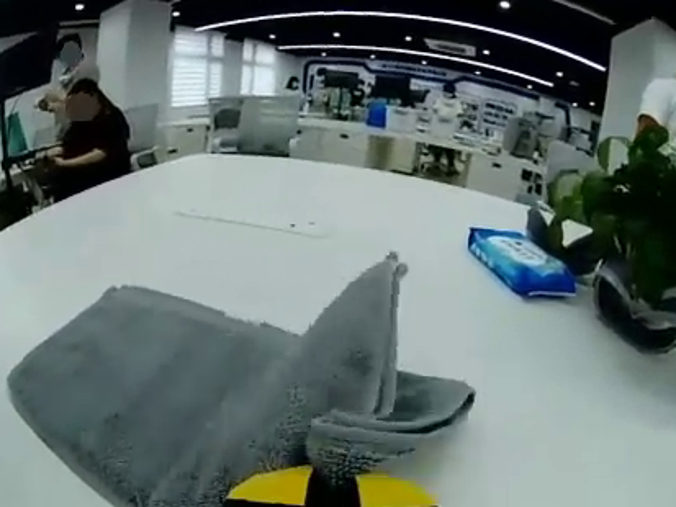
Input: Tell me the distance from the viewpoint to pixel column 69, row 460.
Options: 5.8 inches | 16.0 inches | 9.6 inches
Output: 5.8 inches
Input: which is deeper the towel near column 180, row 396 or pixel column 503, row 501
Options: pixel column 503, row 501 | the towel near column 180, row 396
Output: the towel near column 180, row 396
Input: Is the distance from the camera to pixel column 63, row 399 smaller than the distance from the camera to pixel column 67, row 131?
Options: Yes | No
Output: Yes
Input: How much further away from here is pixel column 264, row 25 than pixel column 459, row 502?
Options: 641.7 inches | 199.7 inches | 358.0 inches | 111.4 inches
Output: 199.7 inches
